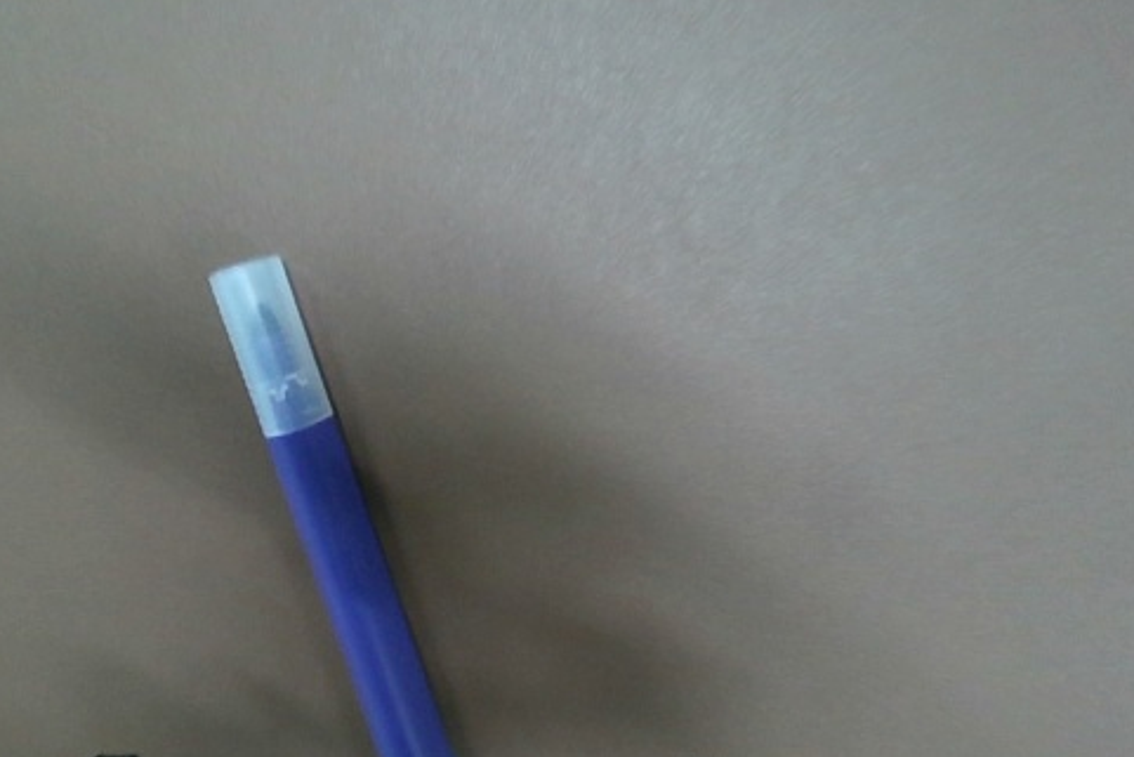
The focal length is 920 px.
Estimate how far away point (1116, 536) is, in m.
0.19
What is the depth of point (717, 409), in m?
0.19
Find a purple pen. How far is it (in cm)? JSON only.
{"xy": [253, 291], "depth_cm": 18.9}
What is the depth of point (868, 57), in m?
0.17
